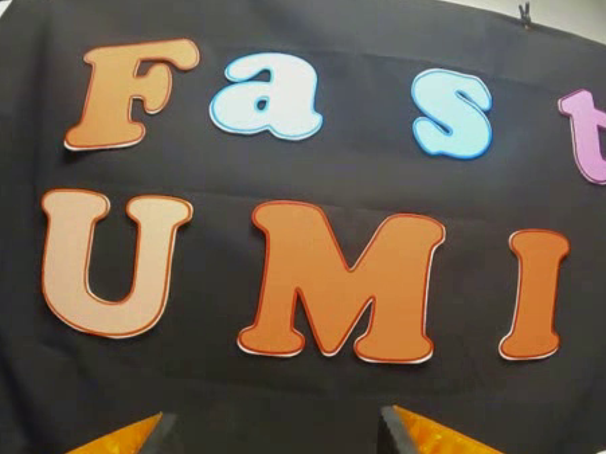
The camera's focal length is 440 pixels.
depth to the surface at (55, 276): 713 mm
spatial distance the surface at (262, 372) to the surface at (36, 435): 530 mm
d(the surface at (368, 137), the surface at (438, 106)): 189 mm
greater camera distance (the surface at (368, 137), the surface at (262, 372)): the surface at (368, 137)
